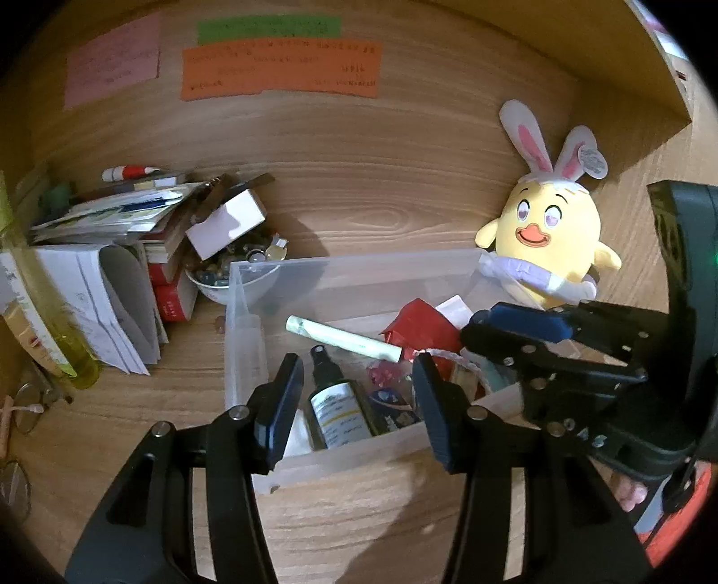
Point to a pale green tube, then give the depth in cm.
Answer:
(345, 343), 23.8 cm

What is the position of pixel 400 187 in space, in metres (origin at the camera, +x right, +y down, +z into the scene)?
(0.050, -0.126, 0.318)

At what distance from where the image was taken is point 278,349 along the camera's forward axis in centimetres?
24.1

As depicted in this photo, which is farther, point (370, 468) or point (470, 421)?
point (370, 468)

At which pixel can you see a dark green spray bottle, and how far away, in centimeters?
(337, 409), 15.8 centimeters

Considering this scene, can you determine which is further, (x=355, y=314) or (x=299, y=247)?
(x=299, y=247)

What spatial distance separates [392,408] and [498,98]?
1.226 ft

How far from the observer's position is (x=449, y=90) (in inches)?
9.68

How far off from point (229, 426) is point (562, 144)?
0.516 m

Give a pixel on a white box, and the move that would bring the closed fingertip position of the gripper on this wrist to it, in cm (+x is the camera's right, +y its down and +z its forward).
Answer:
[226,222], offset (-11.7, -9.5, 8.9)

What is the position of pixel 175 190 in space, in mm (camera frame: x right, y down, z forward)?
(-145, -79, 172)

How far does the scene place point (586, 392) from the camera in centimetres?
7.5

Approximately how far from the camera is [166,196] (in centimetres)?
16.4

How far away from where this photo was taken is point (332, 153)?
10.79 inches

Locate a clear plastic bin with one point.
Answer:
[359, 279]

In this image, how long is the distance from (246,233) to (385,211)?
0.171 meters

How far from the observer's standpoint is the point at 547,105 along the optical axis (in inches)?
10.33

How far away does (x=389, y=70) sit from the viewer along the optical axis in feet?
0.731

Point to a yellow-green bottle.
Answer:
(67, 341)

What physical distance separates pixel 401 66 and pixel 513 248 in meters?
0.252

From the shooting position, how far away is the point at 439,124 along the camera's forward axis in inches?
10.77

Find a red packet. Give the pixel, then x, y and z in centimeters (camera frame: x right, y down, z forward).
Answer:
(417, 324), at (5.3, 3.0, 24.5)
